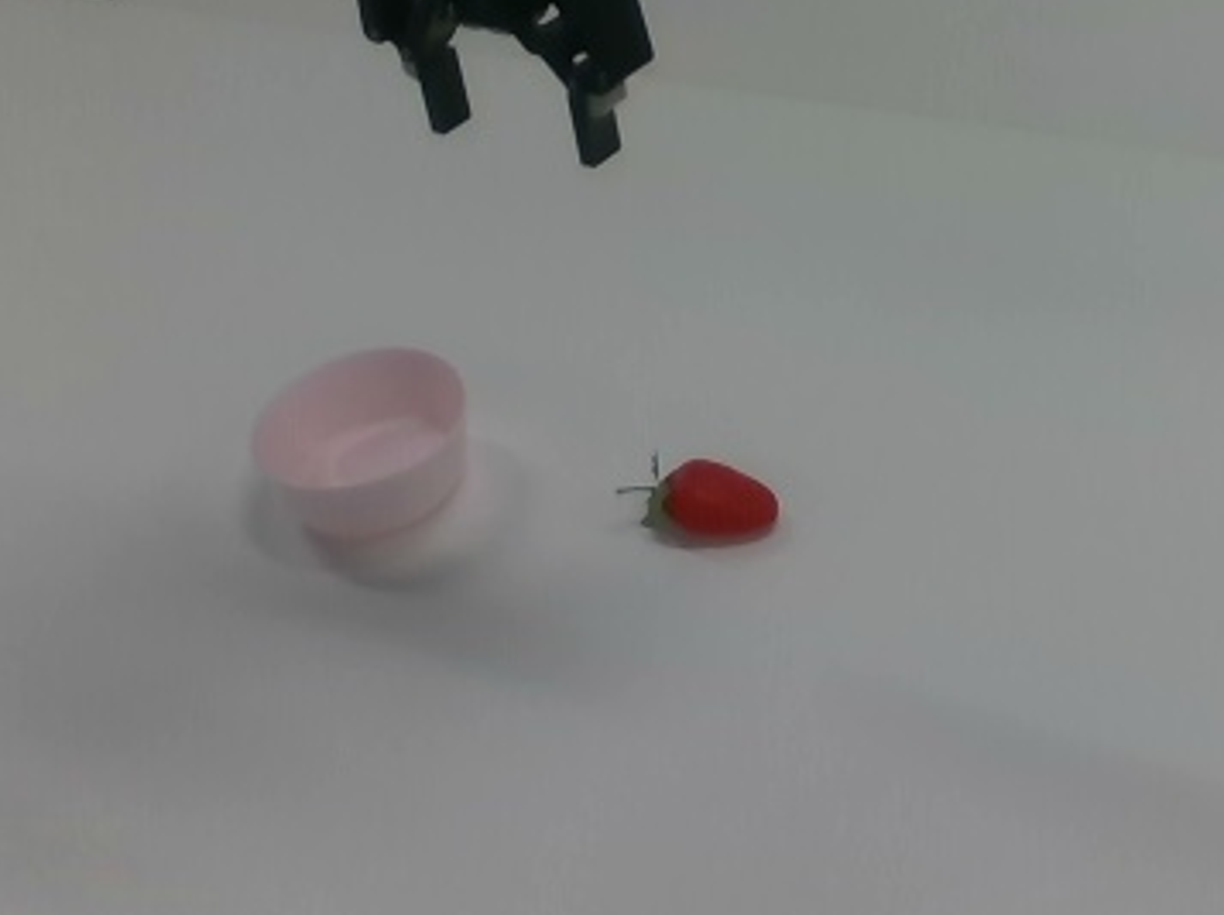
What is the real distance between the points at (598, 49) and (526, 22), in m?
0.036
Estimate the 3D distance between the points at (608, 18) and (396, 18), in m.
0.136
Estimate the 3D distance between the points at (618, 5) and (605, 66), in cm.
2.7
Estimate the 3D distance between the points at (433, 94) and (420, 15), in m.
0.048
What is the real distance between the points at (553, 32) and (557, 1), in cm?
2.5
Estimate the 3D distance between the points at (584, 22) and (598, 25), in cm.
0.7
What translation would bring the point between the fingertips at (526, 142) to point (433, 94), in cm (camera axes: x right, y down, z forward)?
-4.3, -2.2, 0.9
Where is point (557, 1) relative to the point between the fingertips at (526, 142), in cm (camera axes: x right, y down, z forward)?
1.7, -6.0, -3.9
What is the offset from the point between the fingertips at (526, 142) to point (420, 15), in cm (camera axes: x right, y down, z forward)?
-4.5, -5.6, -2.5
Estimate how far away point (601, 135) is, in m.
0.904
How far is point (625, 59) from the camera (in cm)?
88.0
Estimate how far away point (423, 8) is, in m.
0.918
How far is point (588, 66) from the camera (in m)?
0.887
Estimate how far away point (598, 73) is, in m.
0.876
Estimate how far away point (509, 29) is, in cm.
89.1
